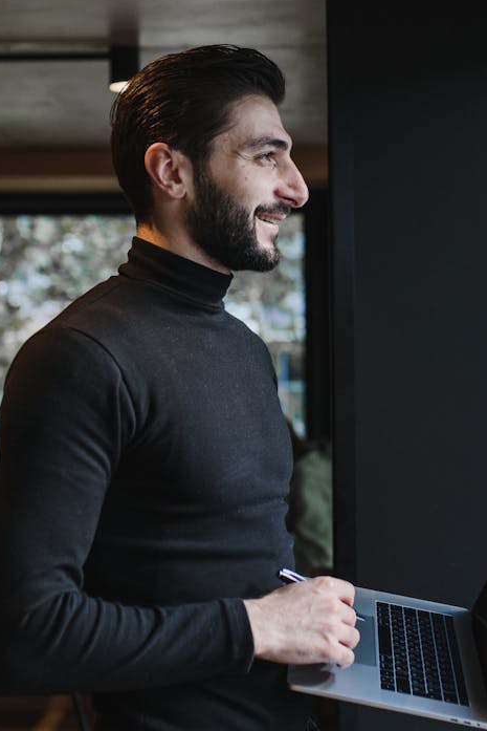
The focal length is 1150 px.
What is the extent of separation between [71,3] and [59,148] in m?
2.19

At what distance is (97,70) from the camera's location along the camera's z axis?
3.82 metres

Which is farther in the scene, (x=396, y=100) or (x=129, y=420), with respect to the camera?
(x=396, y=100)

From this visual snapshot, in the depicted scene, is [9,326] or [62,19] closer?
[62,19]

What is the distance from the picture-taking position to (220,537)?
1372 millimetres

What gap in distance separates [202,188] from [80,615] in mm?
548

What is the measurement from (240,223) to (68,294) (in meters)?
4.46

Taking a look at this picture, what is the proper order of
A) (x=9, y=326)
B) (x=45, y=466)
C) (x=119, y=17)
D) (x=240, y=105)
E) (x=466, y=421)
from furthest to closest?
1. (x=9, y=326)
2. (x=119, y=17)
3. (x=466, y=421)
4. (x=240, y=105)
5. (x=45, y=466)

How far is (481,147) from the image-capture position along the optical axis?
2.19 m

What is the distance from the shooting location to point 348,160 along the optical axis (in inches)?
86.3

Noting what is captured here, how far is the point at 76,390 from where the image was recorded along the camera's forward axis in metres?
1.25

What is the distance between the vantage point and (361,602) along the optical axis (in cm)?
164

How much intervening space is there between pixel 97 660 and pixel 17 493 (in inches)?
7.7

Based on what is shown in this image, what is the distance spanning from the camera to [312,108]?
4.48 m

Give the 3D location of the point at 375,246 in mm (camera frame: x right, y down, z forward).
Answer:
(253, -227, 2201)

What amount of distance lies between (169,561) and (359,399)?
0.92 m

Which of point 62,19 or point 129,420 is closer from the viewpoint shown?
point 129,420

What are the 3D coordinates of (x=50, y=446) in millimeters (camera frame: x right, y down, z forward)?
(-202, 85, 1222)

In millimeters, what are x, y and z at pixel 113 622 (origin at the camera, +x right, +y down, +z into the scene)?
(-139, 274, 1241)

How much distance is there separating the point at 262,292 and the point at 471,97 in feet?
11.8

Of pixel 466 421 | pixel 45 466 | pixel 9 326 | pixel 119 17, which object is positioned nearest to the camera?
pixel 45 466

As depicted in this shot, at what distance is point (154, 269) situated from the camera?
57.3 inches

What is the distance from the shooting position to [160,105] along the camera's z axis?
1.47 metres
